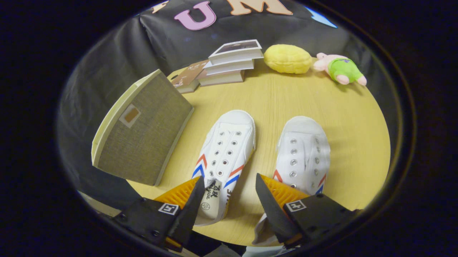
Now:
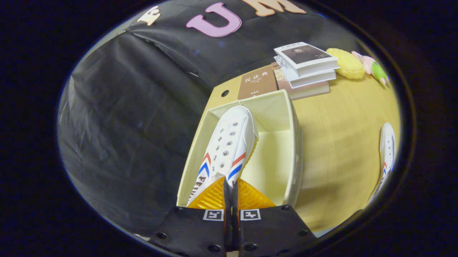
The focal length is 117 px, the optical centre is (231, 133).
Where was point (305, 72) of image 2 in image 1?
[221, 60]
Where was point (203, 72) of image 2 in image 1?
[170, 57]
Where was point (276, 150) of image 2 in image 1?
hidden
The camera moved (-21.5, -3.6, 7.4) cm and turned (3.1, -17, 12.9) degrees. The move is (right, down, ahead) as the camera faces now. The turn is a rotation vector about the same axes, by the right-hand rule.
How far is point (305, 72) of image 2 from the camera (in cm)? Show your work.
Same point in image 1: (221, 60)
Lens distortion: too large to triangulate
Estimated depth ≈ 24.4 cm
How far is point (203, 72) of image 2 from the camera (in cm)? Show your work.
Same point in image 1: (170, 57)
Lens distortion: too large to triangulate
Estimated depth ≈ 78.5 cm
